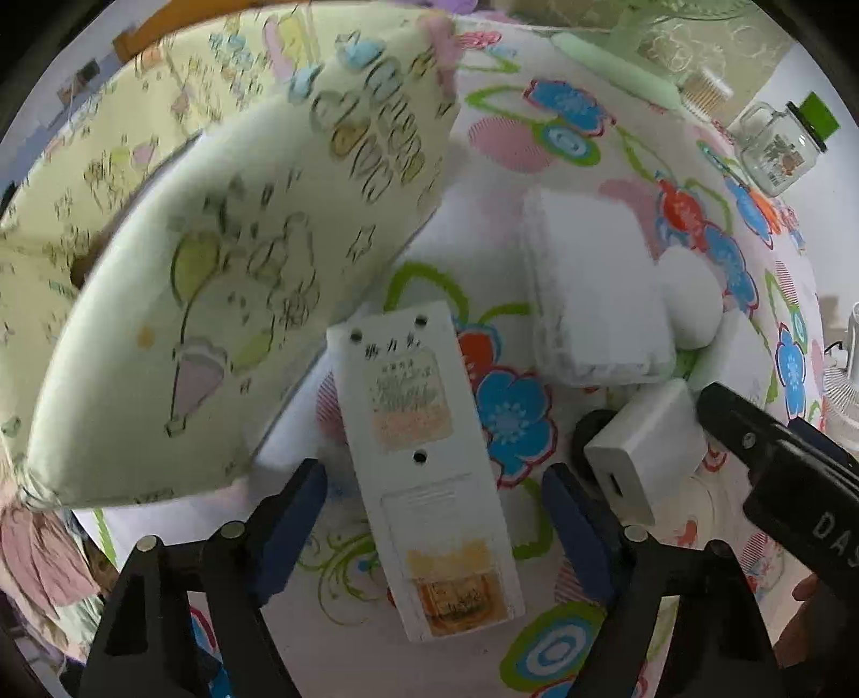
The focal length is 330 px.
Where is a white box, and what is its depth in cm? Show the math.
Position in the image: (403, 391)
Edge pixels: (360, 489), (487, 456)
Span in pixels = √((487 − 360)² + (489 − 456)²) = 131 px
Real span ≈ 4.3 cm
Distance from the camera = focal length × real span / span in pixels = 330 × 4.3 / 131 = 10.8 cm
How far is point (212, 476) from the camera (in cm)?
8.8
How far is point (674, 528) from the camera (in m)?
0.11
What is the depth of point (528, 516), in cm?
12.1
